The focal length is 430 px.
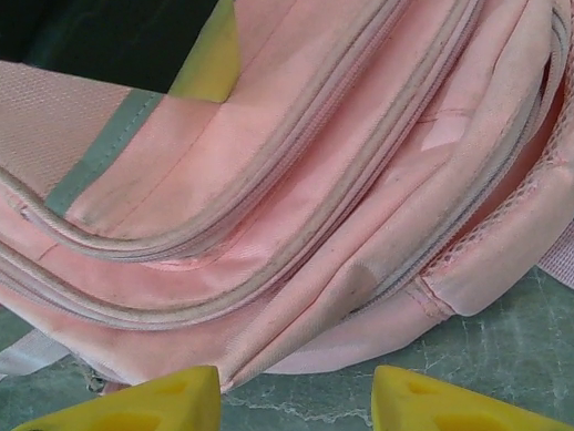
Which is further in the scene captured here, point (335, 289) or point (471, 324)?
point (471, 324)

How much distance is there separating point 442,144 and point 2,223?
17.2cm

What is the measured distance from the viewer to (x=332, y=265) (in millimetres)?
143

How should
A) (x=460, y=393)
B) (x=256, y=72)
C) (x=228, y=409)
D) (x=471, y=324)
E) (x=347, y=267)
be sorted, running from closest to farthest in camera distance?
(x=460, y=393), (x=347, y=267), (x=256, y=72), (x=471, y=324), (x=228, y=409)

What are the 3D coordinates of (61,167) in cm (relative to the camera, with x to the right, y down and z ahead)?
(-8.6, -1.8, 16.7)

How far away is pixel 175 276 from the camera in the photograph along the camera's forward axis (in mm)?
157

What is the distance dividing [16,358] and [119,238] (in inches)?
6.68

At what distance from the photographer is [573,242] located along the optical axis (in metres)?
0.182

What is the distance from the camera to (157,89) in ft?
0.424

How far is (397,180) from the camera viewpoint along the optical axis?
151mm

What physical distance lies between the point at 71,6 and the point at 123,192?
0.241ft

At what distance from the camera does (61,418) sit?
6.8cm

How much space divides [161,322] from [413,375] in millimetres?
96

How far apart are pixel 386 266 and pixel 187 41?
0.308 ft

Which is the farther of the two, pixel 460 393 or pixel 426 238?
pixel 426 238

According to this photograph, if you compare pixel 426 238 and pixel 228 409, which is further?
pixel 228 409

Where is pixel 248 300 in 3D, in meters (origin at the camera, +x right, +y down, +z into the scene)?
(-0.013, 0.029, 0.148)

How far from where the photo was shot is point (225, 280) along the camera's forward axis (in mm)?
150

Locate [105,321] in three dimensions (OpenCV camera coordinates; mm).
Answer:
(-66, 39, 157)

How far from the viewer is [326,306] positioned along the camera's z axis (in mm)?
142

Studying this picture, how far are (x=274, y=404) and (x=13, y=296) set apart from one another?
0.124m

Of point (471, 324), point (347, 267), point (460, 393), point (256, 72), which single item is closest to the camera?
point (460, 393)

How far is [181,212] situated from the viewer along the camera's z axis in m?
0.150
